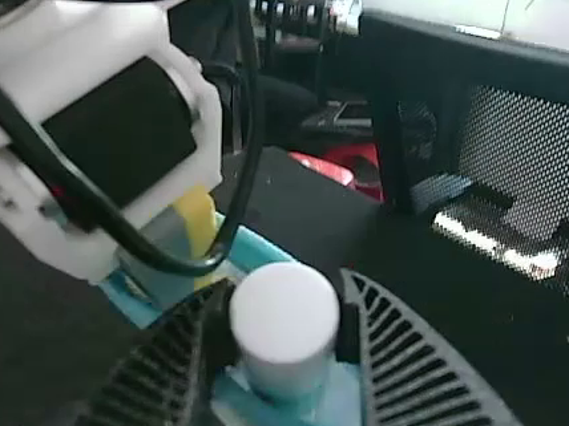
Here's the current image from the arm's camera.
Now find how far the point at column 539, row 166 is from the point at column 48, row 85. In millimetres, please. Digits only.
454

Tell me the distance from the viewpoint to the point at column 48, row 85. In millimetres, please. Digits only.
127

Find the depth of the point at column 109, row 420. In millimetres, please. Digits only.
89

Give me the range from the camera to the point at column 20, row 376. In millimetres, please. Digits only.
365

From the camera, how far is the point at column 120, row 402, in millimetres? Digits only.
92

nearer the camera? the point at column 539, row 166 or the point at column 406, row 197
point at column 539, row 166

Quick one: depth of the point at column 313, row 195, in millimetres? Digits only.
570

